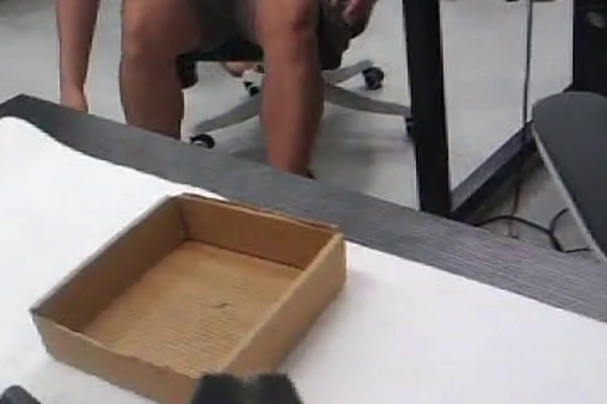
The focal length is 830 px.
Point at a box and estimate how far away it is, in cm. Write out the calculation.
Position in the image: (213, 285)
Edges: (106, 377), (296, 219)
Apparent size = √((296 - 106)² + (377 - 219)²) = 247 px
Real size ≈ 17.0 cm
Depth = focal length · real size / apparent size = 830 · 17.0 / 247 = 57.1 cm
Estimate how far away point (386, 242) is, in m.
0.625
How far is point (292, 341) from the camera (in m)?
0.541
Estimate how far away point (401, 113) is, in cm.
231.7
